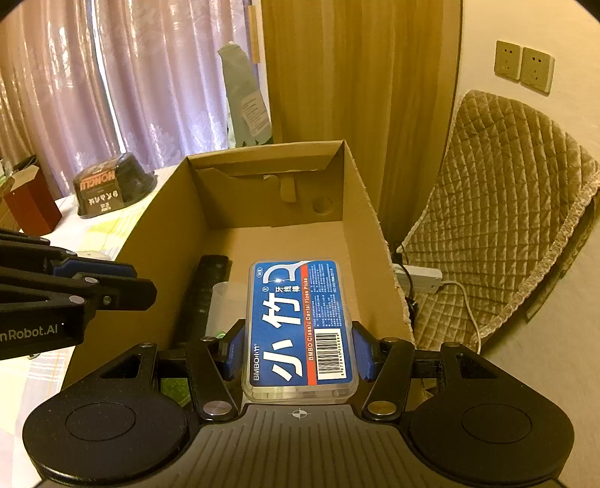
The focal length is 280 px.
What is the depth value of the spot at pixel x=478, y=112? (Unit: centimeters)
around 46.0 cm
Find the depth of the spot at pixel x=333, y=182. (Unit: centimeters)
around 36.1 cm
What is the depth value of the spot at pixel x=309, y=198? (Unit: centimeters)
around 37.8 cm
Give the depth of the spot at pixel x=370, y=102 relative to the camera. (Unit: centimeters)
around 58.8 cm
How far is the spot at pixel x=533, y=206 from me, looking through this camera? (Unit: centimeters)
around 36.6 cm
